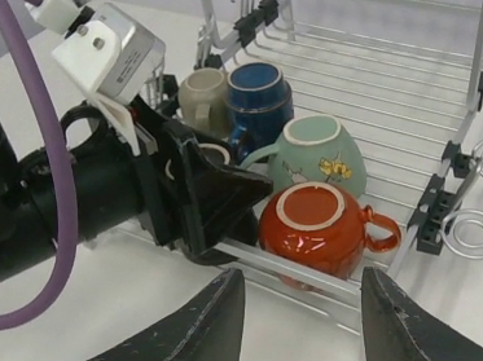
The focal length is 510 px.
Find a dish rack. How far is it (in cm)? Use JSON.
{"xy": [411, 97], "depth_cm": 63.1}
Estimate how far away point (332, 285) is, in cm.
33.9
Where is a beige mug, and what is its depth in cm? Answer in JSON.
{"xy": [203, 91], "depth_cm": 49.7}
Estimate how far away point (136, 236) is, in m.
0.494
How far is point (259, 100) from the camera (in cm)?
44.9
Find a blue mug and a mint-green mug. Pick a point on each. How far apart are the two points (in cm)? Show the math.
Blue mug: at (260, 106), depth ~ 45.2 cm
Mint-green mug: at (316, 149), depth ~ 42.1 cm
Offset in the image plane ~ 6.5 cm
Depth offset = 45.2 - 42.1 = 3.1 cm
Total distance = sqrt(offset in the image plane**2 + depth offset**2) = sqrt(6.5**2 + 3.1**2) = 7.2 cm
